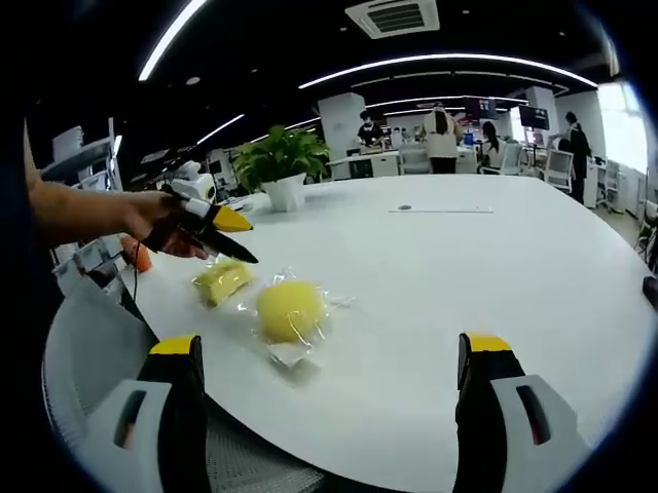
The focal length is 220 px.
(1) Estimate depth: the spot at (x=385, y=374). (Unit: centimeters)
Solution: The depth is 17.3 centimeters.
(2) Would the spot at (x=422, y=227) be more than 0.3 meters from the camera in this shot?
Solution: Yes
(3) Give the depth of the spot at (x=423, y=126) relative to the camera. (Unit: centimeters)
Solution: 230.4 centimeters, roughly.
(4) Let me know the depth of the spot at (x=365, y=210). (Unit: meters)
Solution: The spot at (x=365, y=210) sits about 0.639 meters away.
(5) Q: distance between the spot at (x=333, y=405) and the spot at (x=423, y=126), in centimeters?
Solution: About 294.5 centimeters, straight-line.
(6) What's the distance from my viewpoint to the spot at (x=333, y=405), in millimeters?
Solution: Maybe 153 millimeters.
